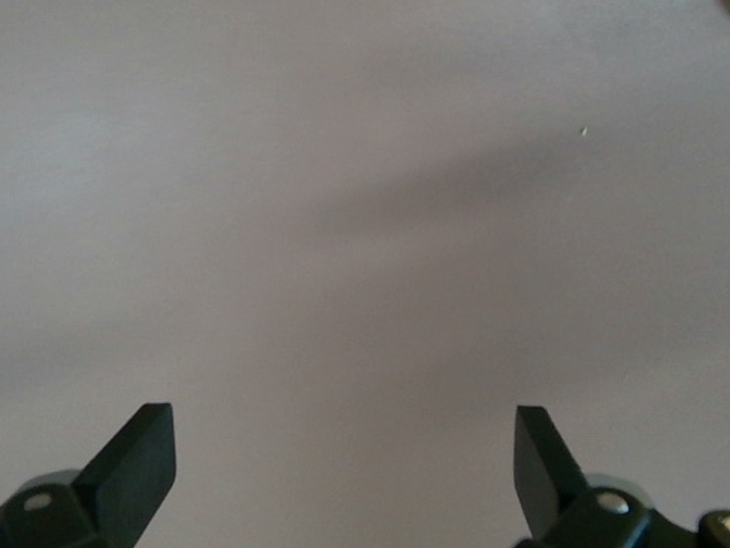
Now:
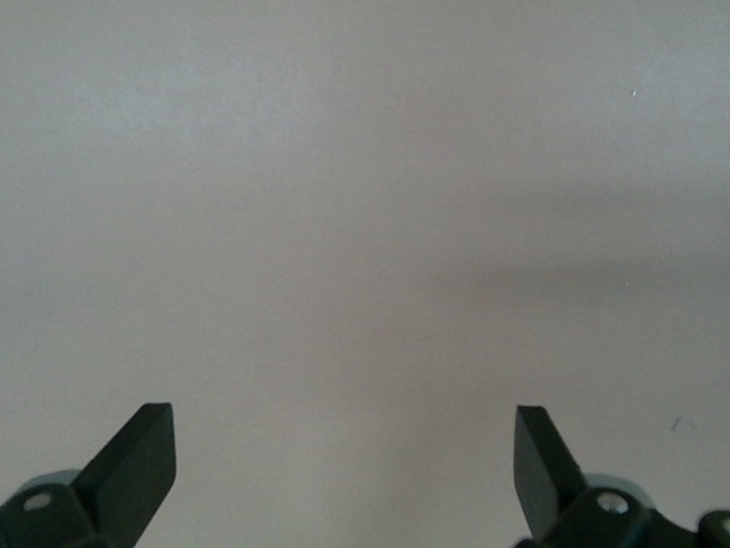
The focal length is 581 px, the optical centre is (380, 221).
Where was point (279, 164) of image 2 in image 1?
[99, 371]
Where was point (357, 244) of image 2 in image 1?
[251, 442]
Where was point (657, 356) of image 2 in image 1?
[680, 452]
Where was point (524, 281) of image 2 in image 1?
[494, 418]
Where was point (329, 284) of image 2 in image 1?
[227, 505]
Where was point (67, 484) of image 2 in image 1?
on the gripper
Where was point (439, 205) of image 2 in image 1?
[352, 358]
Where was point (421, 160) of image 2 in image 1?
[309, 306]
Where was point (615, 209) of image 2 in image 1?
[592, 293]
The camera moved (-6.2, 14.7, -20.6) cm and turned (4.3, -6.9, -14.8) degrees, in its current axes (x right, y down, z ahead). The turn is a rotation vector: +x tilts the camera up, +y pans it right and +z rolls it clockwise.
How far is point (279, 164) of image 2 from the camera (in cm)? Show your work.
In image 1: (99, 371)
Lens distortion: small
With the camera's turn undone = (99, 371) rotated by (-4.3, 6.9, 14.8) degrees = (144, 343)
Shift in y = 343 - 164 = 179 px
Pixels from centre = 343 - 221 = 122 px
Depth = (focal length * move down - pixels from centre * move ahead) / shift = (581 * 14.7 - 122 * (-20.6)) / 179 = (8540.7 - (-2513.2)) / 179 = 11053.9 / 179 = 61.8 cm
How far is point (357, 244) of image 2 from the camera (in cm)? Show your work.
In image 1: (251, 442)
Lens distortion: small
With the camera's turn undone = (251, 442) rotated by (-4.3, 6.9, 14.8) degrees = (262, 455)
Shift in y = 455 - 244 = 211 px
Pixels from centre = 455 - 221 = 234 px
Depth = (focal length * move down - pixels from centre * move ahead) / shift = (581 * 14.7 - 234 * (-20.6)) / 211 = (8540.7 - (-4820.4)) / 211 = 13361.1 / 211 = 63.3 cm
